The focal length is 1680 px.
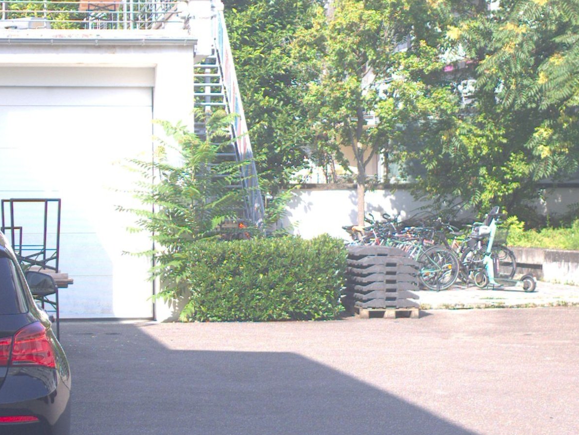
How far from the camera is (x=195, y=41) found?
23.6 m

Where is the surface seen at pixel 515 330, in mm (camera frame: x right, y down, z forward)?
(2801, 1397, 20995)

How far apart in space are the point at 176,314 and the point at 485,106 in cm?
1142

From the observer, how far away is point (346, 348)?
1791 centimetres

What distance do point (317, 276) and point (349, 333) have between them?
5.98 feet

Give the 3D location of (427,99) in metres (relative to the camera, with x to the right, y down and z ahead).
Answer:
(2.48, -2.09, 30.22)

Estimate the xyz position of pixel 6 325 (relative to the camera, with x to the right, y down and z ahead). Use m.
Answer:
(-1.29, 0.49, 7.63)

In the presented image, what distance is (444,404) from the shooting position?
12978 mm

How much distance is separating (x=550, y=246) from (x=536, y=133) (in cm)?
325

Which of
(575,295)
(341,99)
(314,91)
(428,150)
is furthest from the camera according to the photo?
(314,91)

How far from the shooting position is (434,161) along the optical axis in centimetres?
3661

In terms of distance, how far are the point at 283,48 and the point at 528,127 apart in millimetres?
5952

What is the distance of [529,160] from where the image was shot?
1259 inches

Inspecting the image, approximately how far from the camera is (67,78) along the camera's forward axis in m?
24.1

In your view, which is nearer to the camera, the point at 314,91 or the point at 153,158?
the point at 153,158

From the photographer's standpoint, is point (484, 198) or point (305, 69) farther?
point (305, 69)

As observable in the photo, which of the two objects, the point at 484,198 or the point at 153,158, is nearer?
the point at 153,158

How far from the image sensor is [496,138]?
32.0 meters

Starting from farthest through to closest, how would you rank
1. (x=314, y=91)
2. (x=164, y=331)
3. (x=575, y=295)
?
(x=314, y=91), (x=575, y=295), (x=164, y=331)

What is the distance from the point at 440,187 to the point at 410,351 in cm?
1586

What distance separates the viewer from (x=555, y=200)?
3663cm

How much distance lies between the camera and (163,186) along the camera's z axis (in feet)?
79.1

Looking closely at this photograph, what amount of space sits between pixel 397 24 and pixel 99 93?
8460 millimetres
